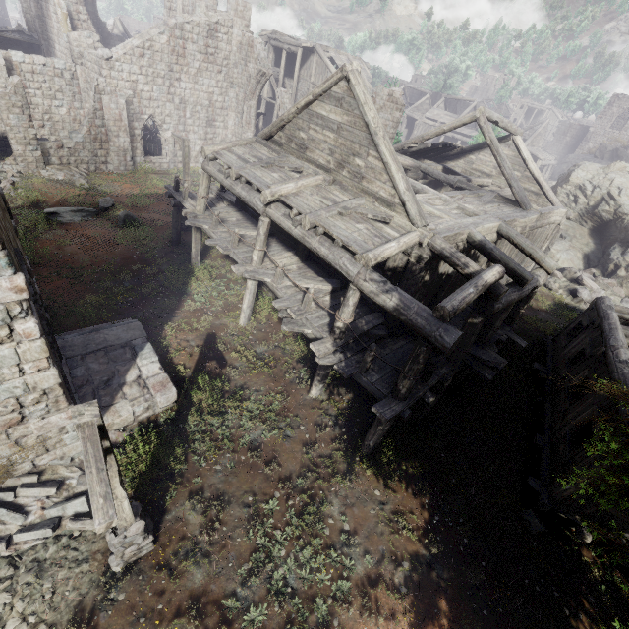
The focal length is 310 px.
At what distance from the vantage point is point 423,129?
43.6 m

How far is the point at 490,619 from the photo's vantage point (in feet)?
22.4

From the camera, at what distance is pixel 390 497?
27.9 ft

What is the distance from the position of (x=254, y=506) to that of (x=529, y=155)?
71.9 ft

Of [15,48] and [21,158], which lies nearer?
[21,158]

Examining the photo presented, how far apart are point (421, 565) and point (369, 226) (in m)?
8.72

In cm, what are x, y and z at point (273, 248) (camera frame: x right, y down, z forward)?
(-164, -267, 1266)

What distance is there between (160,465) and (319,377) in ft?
16.2

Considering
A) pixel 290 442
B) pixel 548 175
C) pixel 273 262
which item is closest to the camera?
pixel 290 442

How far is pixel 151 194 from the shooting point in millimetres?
21406

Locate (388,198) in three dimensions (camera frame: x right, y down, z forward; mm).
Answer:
(2249, -3530, 9531)

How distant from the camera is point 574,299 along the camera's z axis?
19.1m

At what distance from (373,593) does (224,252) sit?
425 inches

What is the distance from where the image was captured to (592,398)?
31.0 ft

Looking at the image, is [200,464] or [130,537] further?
[200,464]

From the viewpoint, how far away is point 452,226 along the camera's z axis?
9875 mm

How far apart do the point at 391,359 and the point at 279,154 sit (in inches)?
353

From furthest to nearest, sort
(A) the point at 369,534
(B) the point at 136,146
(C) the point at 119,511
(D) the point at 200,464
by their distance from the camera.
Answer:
1. (B) the point at 136,146
2. (D) the point at 200,464
3. (A) the point at 369,534
4. (C) the point at 119,511

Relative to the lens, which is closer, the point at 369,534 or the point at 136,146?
the point at 369,534

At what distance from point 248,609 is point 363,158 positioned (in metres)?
11.7

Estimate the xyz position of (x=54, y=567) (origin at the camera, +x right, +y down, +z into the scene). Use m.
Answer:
(-5.20, 5.07, 6.30)

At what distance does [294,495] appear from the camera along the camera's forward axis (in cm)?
813

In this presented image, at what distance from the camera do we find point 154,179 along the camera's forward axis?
2381cm
